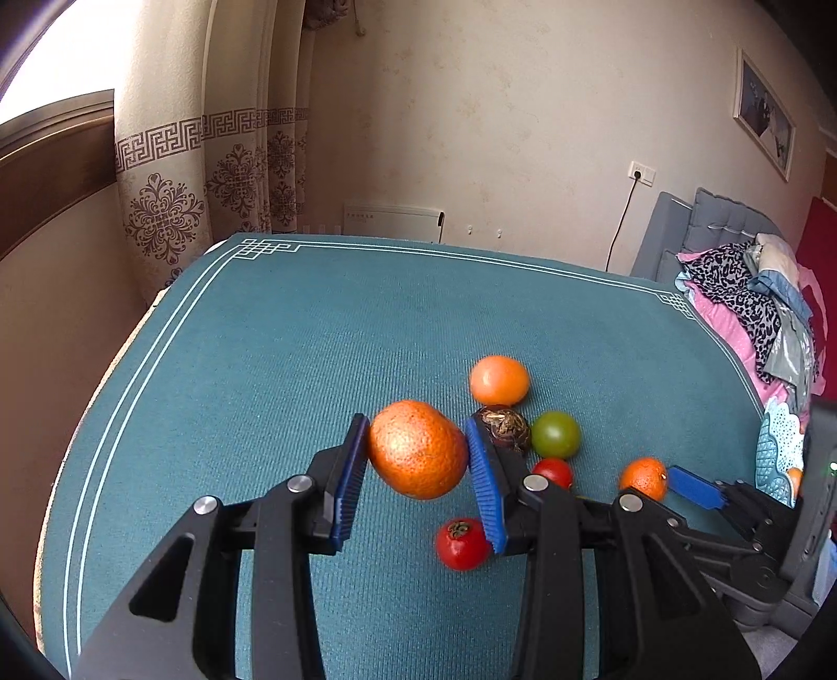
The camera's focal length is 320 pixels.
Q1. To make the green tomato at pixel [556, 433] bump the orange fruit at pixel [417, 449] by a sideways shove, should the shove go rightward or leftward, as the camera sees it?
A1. Leftward.

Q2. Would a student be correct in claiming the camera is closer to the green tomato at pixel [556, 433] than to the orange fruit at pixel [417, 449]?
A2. No.

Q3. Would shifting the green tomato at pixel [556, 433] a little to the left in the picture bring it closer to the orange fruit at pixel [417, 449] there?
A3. Yes.

